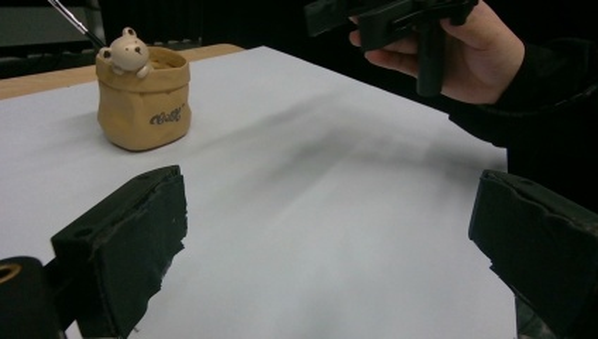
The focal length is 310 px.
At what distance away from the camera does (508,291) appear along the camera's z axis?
0.792ft

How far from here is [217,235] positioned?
231 mm

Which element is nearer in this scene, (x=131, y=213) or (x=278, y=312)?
(x=131, y=213)

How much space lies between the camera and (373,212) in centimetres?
28.8

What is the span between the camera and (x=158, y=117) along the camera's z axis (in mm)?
281

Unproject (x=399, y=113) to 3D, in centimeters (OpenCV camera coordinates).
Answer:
(16.7, -9.3, 50.8)

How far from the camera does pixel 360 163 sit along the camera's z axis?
0.36 m

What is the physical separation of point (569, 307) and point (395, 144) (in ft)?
1.19

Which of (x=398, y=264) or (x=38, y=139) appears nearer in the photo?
(x=398, y=264)

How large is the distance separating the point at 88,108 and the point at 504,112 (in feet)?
1.44

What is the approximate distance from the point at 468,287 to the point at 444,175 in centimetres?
16.5

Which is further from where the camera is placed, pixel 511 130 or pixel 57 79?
pixel 57 79

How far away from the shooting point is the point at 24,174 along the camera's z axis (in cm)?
24.0

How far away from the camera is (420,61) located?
28.5 cm

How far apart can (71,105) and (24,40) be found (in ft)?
4.98

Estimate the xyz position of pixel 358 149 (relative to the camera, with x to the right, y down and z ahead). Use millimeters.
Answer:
(75, -26, 383)

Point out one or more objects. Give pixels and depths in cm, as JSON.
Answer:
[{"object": "pot", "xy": [144, 99], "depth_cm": 26.4}]

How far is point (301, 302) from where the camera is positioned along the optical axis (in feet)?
0.65
